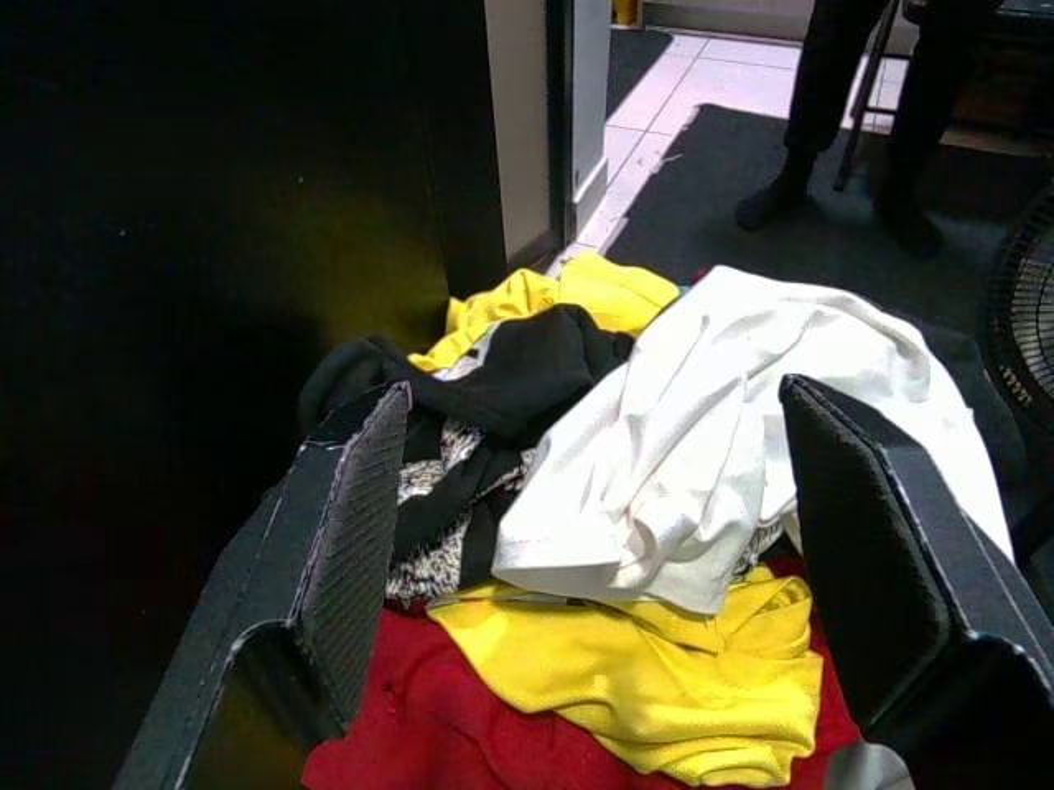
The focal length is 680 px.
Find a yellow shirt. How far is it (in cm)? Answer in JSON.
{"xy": [697, 698], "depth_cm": 29.1}
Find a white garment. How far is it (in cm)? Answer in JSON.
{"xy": [656, 478], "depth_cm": 27.2}
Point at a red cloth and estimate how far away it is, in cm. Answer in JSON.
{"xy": [430, 728], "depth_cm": 30.3}
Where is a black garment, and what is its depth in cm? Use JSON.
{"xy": [840, 25], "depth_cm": 117.1}
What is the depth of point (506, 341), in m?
0.341
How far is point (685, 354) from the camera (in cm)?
29.0
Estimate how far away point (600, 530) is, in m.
0.261
